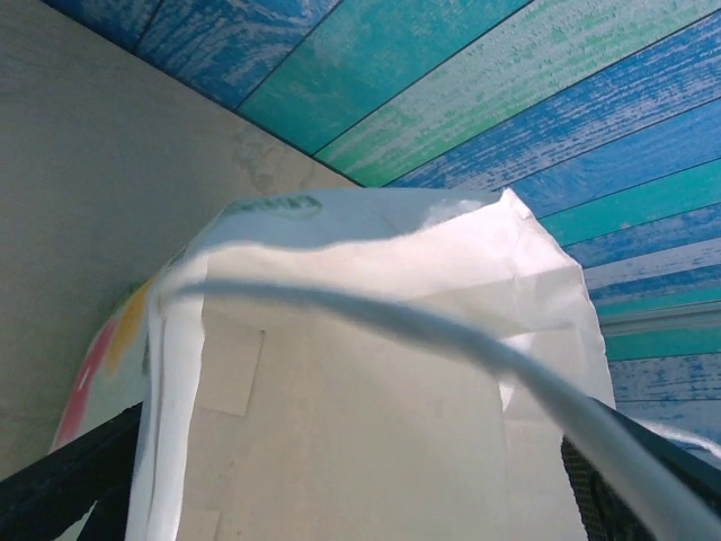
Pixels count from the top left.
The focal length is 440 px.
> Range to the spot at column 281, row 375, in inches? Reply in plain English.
The z-distance from the camera to the spot at column 281, row 375 is 14.4 in.
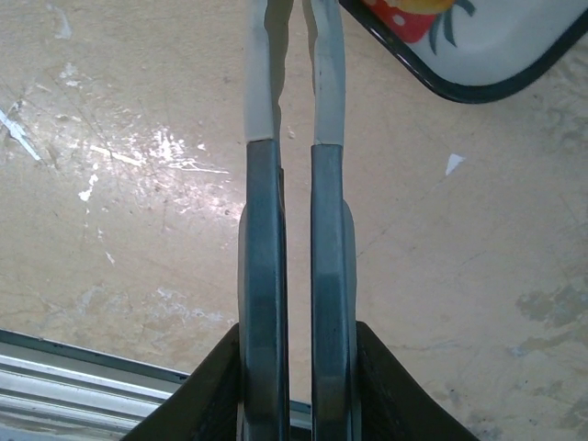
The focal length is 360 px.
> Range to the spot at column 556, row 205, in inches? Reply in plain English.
The z-distance from the camera to the spot at column 556, row 205 is 9.2 in.
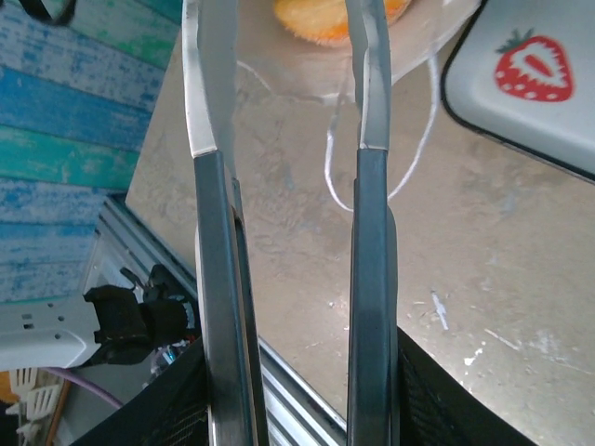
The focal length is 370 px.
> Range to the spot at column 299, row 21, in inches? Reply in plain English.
The z-distance from the camera to the spot at column 299, row 21 is 10.7 in.
